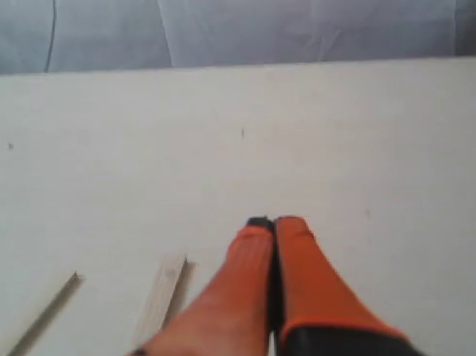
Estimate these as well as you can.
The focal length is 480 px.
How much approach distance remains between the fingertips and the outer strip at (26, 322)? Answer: ~16.8 cm
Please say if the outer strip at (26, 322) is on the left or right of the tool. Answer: Left
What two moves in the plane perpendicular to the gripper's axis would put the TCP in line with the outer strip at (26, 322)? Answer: Left: 17.1 cm and down: 17.4 cm
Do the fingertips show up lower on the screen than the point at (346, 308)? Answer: No
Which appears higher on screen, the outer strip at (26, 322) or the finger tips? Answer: The finger tips
